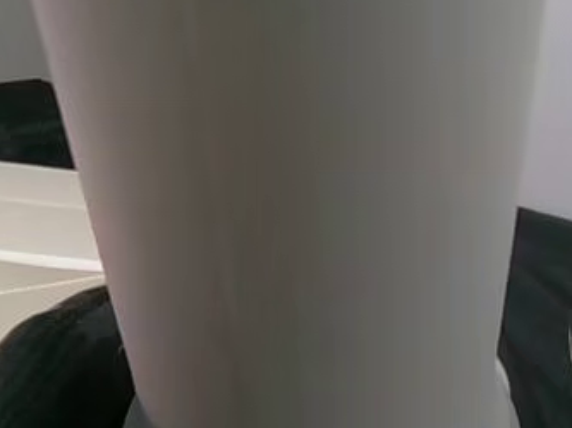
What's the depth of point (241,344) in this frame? 5.7 cm.
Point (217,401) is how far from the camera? 6.0 cm.
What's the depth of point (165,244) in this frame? 5.7 cm.
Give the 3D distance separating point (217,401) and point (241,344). 0.7 cm.
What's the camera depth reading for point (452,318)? 6.1 cm.
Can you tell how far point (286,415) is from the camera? 5.9 cm.
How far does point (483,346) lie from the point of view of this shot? 7.0 cm.
